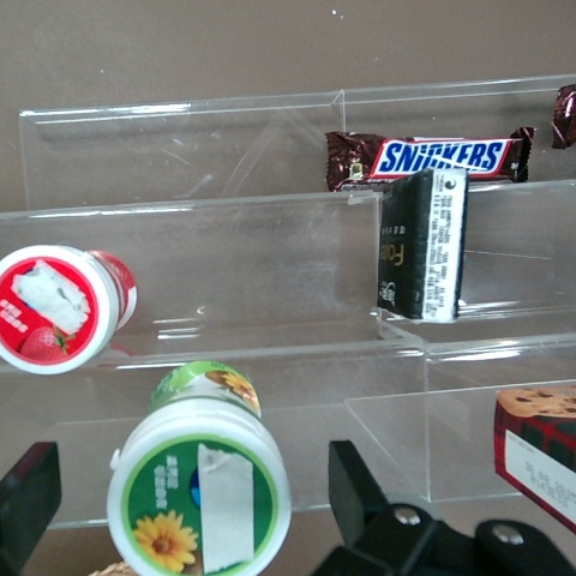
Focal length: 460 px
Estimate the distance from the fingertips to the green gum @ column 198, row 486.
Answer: 2.4 cm.
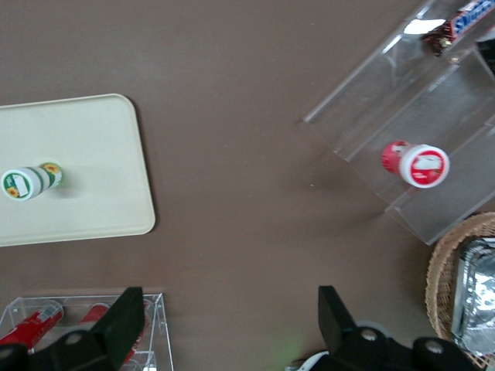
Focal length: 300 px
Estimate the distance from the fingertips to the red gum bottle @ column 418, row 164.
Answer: 31.9 cm.
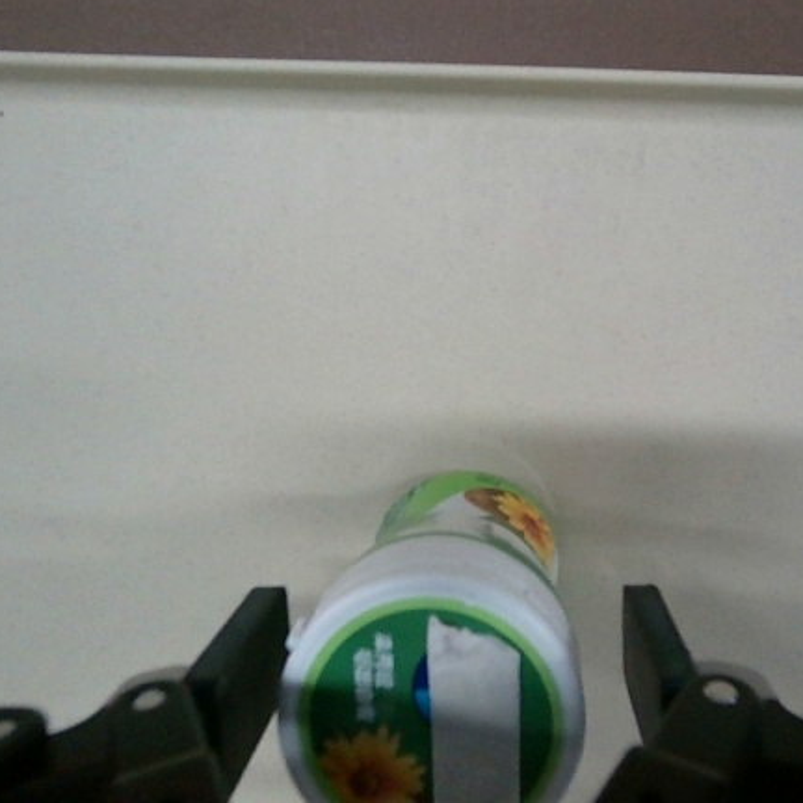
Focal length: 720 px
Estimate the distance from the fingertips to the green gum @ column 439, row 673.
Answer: 3.2 cm.
